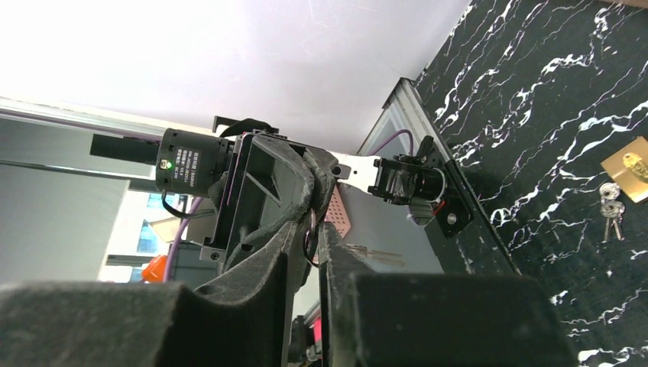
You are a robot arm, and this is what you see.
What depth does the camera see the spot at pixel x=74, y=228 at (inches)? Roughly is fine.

Around 103 in

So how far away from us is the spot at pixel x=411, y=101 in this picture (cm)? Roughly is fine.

Around 76 cm

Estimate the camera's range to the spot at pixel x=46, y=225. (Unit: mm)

Around 2558 mm

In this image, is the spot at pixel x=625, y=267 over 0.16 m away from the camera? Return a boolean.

True

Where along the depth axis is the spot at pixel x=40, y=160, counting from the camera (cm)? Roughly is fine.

Around 284 cm

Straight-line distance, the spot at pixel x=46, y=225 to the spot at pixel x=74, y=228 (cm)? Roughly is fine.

Around 19 cm

